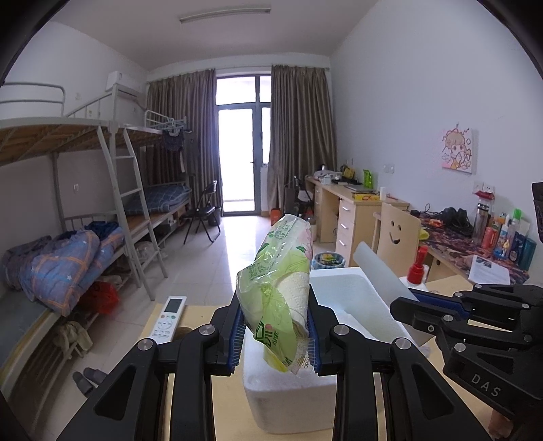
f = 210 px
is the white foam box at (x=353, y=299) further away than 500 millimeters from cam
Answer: No.
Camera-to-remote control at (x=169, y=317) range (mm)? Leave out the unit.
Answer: 375
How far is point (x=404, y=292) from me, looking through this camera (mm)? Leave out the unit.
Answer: 129
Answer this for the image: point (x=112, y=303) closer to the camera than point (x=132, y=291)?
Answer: Yes.
